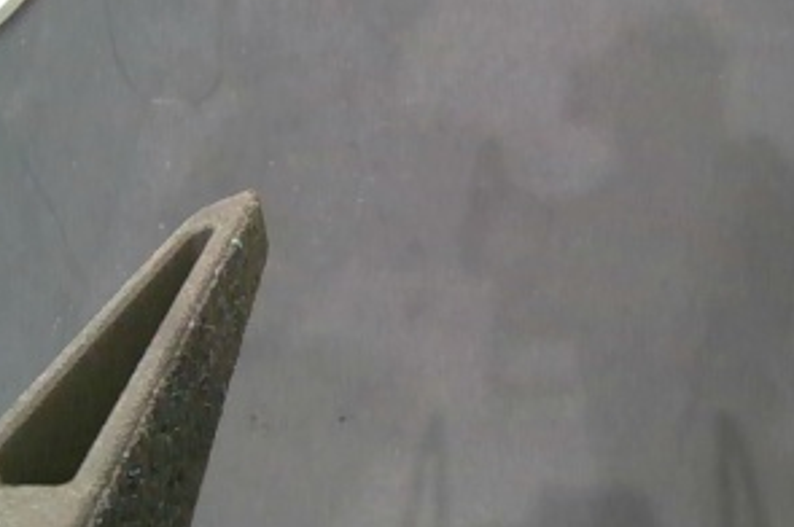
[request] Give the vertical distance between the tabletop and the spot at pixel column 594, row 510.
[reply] 0.0 cm
